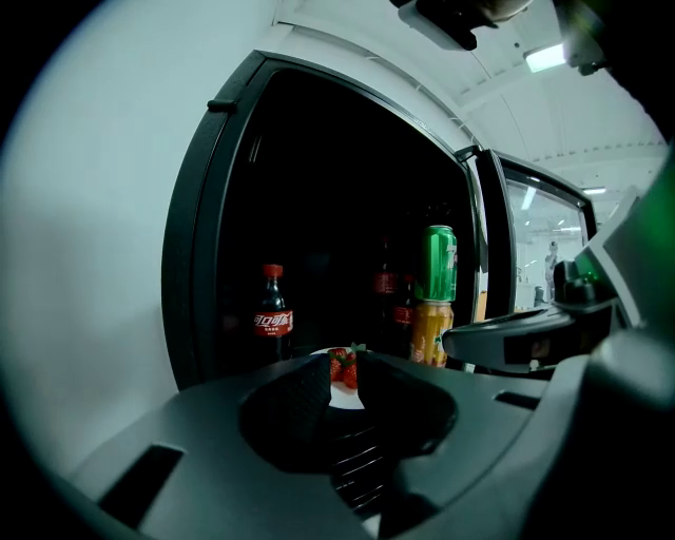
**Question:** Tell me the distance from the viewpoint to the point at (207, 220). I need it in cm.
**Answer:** 7.1

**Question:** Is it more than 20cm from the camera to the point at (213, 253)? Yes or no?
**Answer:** No

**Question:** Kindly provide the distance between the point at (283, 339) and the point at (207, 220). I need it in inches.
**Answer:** 6.8

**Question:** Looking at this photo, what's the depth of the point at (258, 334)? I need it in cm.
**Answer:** 18.3

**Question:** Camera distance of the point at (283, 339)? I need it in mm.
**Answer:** 195

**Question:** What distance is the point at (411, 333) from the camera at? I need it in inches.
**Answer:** 8.9

